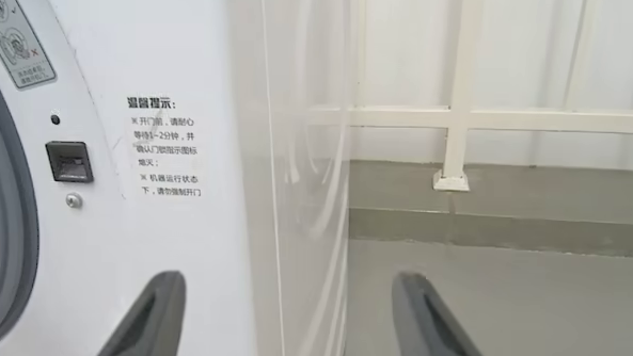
If you stretched a string from the surface at (x=616, y=21) straight to the white washing machine near (x=164, y=11), how long would it be?

1.165 metres

If you stretched a string from the surface at (x=93, y=48) straight to the cream metal railing near (x=549, y=123), how long would it be?

1.114 metres

If you stretched a string from the surface at (x=418, y=342) straight to the surface at (x=289, y=90), how long would it be?

0.243 metres

If you stretched a string from the surface at (x=449, y=256) straight to the surface at (x=255, y=282), how long would it be?

0.901 metres

How far into the scene is the white washing machine near (x=164, y=11), counting from the camera?

0.211 metres

How far does the camera sit from the surface at (x=616, y=21)?

1.137 metres

distance from camera to the cream metal railing near (x=549, y=123)?

1.167 metres

I want the one farther from the camera, the surface at (x=255, y=282) or the surface at (x=367, y=277).

The surface at (x=367, y=277)

